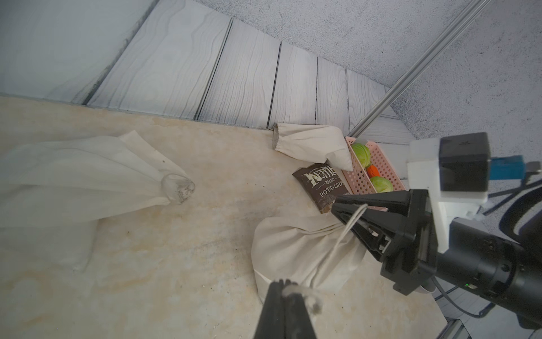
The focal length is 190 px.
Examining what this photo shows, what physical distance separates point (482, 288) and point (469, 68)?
71.7 cm

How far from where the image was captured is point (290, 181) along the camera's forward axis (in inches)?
22.01

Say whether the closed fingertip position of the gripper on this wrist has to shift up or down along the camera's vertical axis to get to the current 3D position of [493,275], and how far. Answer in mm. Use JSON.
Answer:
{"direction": "down", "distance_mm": 27}

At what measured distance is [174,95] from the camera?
0.436 meters

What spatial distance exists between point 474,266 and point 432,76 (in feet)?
2.428

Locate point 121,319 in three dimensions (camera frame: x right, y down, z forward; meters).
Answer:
(-0.219, 0.183, 0.265)

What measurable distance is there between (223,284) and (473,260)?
34.5 cm

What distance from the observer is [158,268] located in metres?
0.313

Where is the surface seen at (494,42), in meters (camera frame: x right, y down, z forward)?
(0.620, -0.370, 0.541)

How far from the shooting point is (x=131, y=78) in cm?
37.8

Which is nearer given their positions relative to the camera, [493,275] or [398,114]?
[493,275]

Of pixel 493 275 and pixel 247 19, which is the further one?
pixel 247 19

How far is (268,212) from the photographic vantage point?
1.544ft

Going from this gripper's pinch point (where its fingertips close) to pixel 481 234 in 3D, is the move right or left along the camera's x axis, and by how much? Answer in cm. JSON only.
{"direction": "right", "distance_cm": 19.6}

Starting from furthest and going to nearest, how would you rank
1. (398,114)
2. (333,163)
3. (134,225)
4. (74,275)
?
(398,114) → (333,163) → (134,225) → (74,275)

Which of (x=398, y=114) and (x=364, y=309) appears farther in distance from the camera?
(x=398, y=114)

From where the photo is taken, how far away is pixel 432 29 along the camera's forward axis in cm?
60.8

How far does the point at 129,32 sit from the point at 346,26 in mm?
513

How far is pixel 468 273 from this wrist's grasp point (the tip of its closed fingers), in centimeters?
19.2

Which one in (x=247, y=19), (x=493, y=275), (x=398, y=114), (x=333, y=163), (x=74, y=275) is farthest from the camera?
(x=398, y=114)

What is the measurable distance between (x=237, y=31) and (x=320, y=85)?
1.013 feet

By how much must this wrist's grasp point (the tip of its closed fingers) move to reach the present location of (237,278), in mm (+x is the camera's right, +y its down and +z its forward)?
(-77, 127, 266)

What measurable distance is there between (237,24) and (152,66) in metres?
0.207

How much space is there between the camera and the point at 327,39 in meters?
0.532

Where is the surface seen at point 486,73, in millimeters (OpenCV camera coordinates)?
(616, -295, 559)

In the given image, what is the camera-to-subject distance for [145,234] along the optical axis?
0.328m

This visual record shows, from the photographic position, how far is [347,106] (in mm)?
724
